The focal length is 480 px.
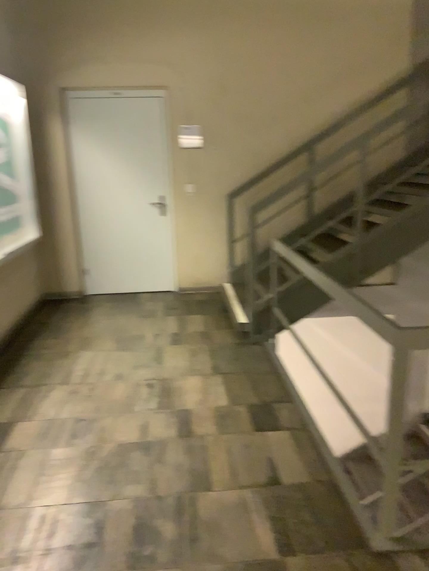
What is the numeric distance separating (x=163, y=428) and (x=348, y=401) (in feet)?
3.47

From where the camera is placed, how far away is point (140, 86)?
480 centimetres

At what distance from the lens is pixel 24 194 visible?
4.20 metres

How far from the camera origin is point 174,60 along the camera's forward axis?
4820mm

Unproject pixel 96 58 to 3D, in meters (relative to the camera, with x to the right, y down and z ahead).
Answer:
(-1.18, -2.23, 4.79)

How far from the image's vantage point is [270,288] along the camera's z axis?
457cm

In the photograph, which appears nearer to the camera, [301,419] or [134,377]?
[301,419]

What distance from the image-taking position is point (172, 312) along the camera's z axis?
4.79 m

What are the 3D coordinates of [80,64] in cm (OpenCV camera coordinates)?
(-134, -216, 479)

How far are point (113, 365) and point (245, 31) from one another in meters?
3.58

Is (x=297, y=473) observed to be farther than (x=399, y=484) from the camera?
Yes

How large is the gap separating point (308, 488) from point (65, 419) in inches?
58.3

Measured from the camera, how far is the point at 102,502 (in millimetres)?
2143

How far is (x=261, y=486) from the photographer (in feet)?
7.27

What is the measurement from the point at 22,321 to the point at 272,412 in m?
2.57

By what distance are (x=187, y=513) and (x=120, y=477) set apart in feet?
1.38

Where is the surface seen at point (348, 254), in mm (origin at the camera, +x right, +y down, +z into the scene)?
(1104, -204, 3895)

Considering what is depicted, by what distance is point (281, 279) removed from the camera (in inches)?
185

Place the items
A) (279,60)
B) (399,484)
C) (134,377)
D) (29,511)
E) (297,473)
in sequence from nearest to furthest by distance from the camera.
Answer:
1. (399,484)
2. (29,511)
3. (297,473)
4. (134,377)
5. (279,60)

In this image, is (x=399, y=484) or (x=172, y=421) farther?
(x=172, y=421)

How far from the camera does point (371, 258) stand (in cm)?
381

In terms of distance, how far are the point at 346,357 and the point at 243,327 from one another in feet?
5.50

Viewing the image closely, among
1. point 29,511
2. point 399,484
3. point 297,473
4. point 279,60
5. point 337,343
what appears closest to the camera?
point 399,484
